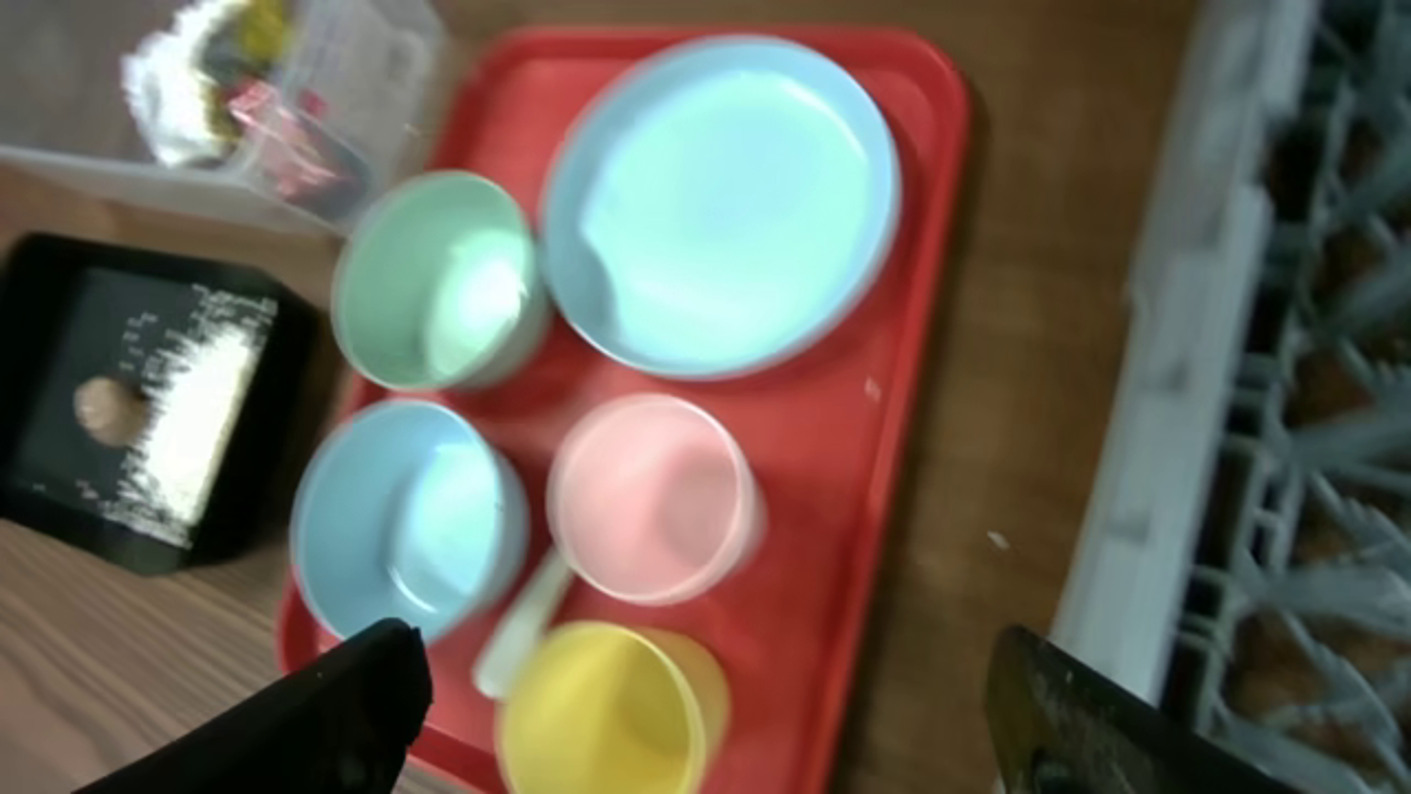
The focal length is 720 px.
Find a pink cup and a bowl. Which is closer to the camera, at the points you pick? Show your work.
Pink cup: at (653, 492), depth: about 27.0 cm
Bowl: at (408, 503), depth: about 39.0 cm
Comparison: 27.0 < 39.0
Closer: pink cup
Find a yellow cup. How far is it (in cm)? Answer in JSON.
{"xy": [614, 713], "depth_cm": 32.1}
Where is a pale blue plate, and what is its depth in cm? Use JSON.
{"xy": [722, 201], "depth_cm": 37.8}
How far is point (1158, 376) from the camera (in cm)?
23.6
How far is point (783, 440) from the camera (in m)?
0.340
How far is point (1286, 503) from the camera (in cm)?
26.1
